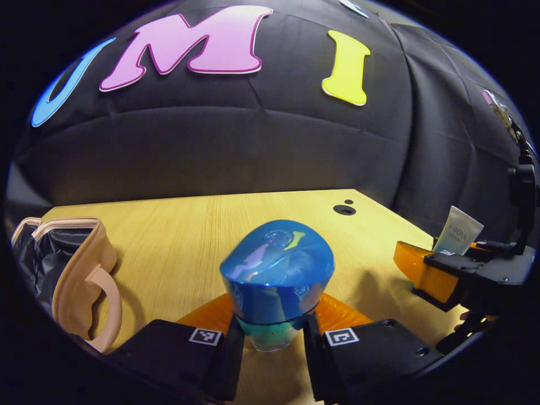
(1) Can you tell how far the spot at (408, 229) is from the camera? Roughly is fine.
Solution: Close to 33cm.
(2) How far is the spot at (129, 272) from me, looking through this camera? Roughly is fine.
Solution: Maybe 18cm.
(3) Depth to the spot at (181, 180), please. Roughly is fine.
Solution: The depth is 38cm.
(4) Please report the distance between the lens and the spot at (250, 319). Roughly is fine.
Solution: Around 7cm.
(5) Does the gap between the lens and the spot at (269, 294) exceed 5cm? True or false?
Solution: true
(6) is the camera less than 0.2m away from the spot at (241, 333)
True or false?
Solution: true
